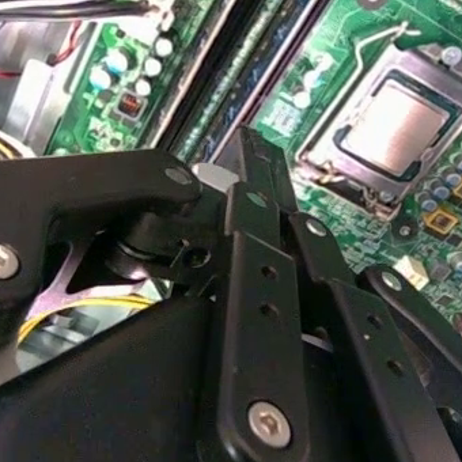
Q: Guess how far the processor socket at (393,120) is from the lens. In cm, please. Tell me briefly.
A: The z-distance from the camera to the processor socket at (393,120) is 21.0 cm.
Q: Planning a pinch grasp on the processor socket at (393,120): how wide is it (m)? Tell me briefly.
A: The width across the processor socket at (393,120) works out to 0.065 m.
